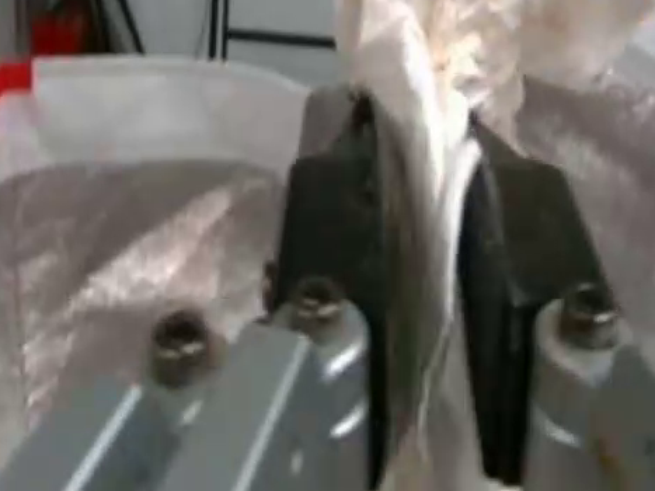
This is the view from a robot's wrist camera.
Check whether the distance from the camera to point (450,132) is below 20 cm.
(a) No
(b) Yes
b
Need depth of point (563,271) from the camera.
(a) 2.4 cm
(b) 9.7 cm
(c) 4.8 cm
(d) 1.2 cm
b
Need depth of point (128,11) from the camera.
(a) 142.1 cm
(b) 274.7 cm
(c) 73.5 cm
b
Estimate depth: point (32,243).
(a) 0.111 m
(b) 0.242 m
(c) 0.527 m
b
